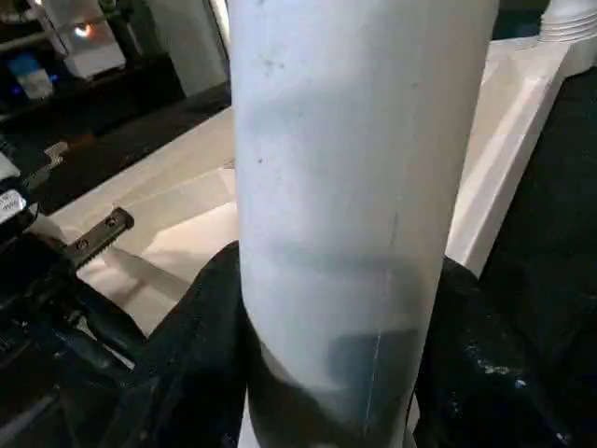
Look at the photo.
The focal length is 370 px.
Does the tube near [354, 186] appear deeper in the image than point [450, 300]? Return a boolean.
false
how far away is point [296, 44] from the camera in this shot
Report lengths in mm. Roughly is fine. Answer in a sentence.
It's 48 mm away.
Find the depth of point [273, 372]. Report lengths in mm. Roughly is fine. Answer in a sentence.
I'd estimate 73 mm.
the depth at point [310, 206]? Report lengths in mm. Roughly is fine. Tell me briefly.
About 56 mm from the camera.
